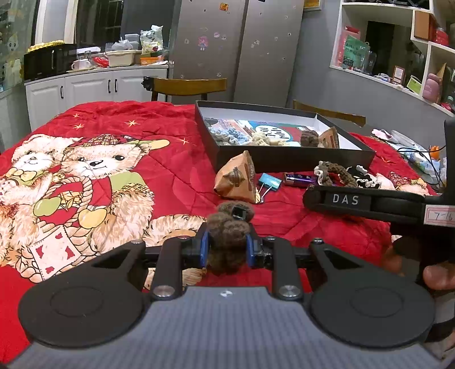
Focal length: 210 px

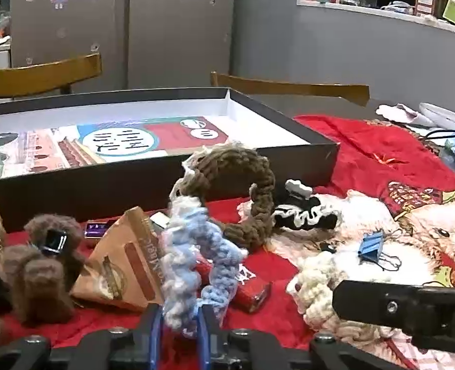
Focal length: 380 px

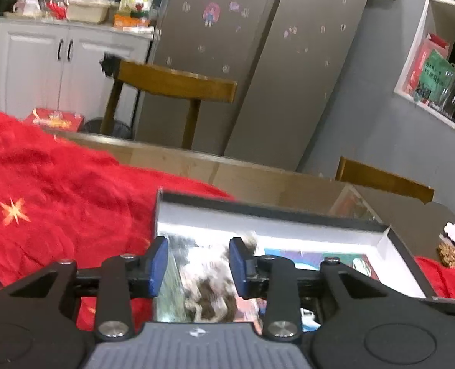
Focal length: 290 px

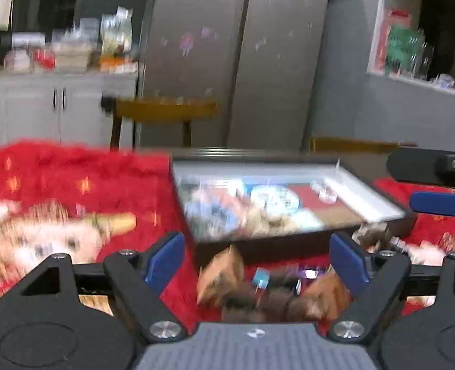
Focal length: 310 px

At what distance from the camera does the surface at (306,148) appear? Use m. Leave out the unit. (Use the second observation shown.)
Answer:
0.322
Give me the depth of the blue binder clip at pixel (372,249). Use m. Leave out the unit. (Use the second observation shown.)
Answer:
0.251
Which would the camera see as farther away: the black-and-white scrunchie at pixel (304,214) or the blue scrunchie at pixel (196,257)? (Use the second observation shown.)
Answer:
black-and-white scrunchie
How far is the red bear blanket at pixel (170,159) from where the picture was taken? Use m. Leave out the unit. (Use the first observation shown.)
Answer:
0.299
